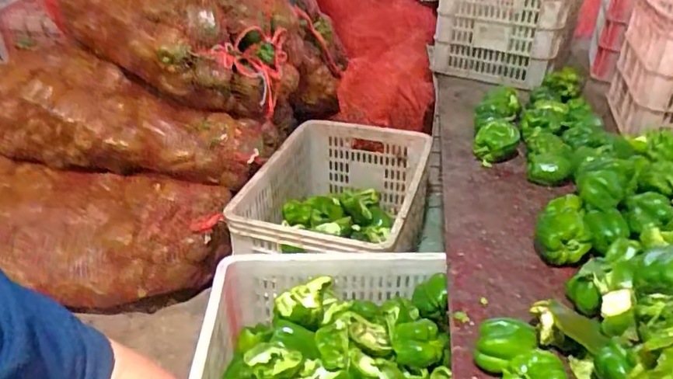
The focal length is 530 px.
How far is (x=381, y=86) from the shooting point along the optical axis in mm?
1493

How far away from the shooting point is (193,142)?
1204 mm

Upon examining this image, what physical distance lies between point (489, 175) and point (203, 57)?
63.8cm

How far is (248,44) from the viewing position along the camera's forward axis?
1.17 m

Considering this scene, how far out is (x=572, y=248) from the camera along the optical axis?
0.80m

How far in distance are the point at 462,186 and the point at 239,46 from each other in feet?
1.86

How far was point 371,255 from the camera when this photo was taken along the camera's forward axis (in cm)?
94.7

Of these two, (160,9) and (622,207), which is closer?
(622,207)

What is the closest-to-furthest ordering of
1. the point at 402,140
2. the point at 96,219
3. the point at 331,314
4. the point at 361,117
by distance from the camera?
1. the point at 331,314
2. the point at 96,219
3. the point at 402,140
4. the point at 361,117

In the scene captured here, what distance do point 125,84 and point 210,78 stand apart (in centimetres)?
26.1

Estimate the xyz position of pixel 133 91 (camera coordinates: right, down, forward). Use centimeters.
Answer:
(-48.3, -23.3, 125.7)

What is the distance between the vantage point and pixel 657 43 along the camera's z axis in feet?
3.43

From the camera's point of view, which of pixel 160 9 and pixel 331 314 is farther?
pixel 160 9

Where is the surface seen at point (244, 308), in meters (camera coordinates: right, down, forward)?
(-0.175, 0.227, 1.007)

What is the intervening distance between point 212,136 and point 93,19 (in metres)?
0.39

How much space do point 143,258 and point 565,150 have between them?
91.1 centimetres

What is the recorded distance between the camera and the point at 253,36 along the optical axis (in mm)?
1165

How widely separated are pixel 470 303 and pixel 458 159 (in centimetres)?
41.9

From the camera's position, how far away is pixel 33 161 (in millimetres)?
1316

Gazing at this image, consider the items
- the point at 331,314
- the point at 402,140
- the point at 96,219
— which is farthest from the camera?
the point at 402,140

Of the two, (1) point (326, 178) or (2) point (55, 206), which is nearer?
(2) point (55, 206)

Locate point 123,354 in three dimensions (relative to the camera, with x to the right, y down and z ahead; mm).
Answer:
(-154, 120, 384)

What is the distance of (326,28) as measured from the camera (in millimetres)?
1518
